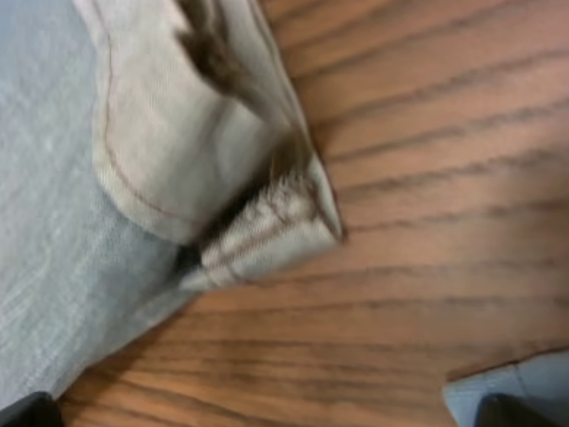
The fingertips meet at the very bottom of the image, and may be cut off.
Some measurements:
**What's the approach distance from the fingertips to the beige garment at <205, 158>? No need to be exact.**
~0.04 m

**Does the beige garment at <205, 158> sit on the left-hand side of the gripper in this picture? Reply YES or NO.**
YES

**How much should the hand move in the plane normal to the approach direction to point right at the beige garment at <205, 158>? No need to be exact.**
0.02 m left / 0.04 m up

